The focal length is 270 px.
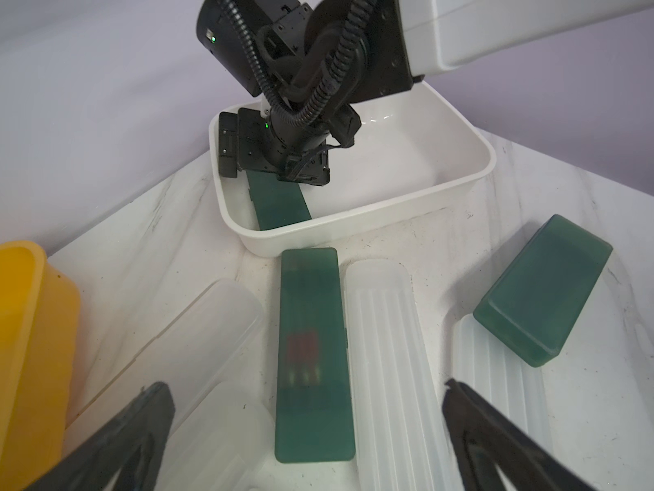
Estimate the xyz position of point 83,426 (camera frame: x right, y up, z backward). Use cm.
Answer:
(-22.9, -15.9, -24.8)

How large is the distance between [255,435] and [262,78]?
11.54 inches

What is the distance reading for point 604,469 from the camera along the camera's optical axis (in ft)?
0.817

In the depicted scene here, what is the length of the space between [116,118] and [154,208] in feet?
0.402

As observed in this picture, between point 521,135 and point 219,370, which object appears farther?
point 521,135

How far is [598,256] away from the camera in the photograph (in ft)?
1.081

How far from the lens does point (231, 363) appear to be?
286 mm

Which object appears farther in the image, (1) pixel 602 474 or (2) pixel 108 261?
(2) pixel 108 261

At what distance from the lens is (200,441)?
0.246 metres

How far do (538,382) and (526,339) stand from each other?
5.0 centimetres

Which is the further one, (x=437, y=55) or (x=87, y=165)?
(x=87, y=165)

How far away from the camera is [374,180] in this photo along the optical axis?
0.433 m

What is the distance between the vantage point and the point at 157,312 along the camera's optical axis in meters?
0.315

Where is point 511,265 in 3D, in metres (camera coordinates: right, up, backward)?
(0.200, -0.020, -0.311)

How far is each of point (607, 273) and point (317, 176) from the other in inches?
14.59

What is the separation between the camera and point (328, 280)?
1.055 feet

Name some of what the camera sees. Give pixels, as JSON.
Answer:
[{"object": "frosted clear case", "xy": [386, 361]}]

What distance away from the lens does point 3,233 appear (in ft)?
1.055
